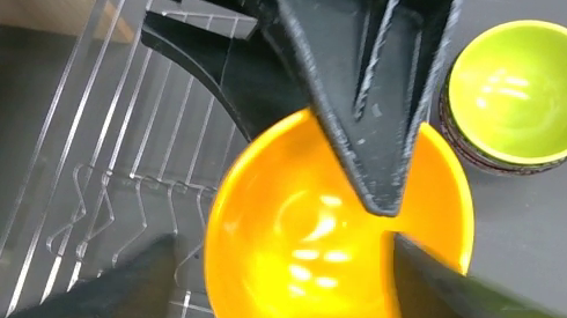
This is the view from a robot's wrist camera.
fingertips to the orange bowl near 297,259 along approach axis: 23 mm
the lime-green bowl near 529,83 lateral side vs the fingertips: right
fingertip-to-orange bowl near 297,259 lateral offset: 7 mm to the right
